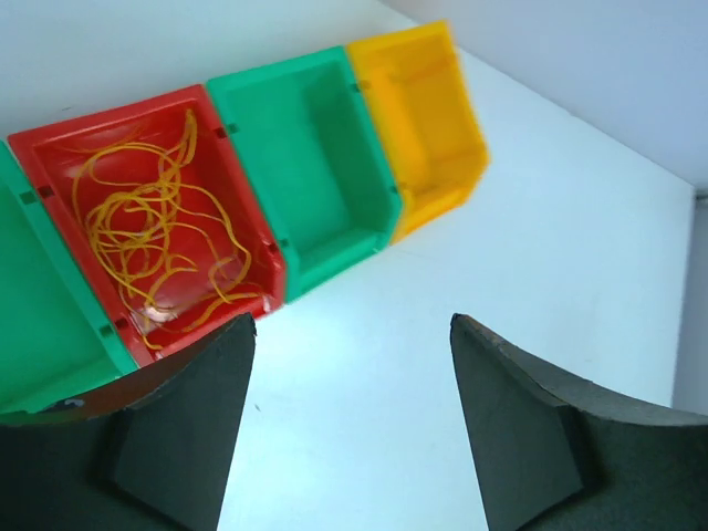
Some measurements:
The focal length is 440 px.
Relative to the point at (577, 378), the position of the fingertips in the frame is higher.
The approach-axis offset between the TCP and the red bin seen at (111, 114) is 0.162 metres.
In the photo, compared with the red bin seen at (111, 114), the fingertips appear lower.
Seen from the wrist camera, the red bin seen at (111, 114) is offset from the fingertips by 0.151 metres to the left.
